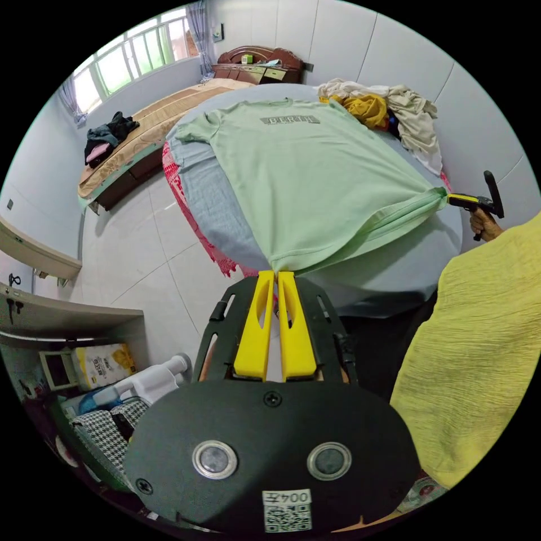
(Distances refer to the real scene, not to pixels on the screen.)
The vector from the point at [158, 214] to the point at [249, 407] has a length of 164.0 cm.
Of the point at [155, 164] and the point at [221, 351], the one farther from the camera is the point at [155, 164].
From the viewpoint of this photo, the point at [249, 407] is 4.3 cm away.
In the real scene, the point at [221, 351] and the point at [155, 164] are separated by 209.9 cm, point to point.
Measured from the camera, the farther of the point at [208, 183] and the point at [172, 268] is the point at [172, 268].
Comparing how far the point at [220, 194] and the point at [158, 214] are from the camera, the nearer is the point at [220, 194].
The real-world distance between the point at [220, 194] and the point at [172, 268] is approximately 101.7 cm.
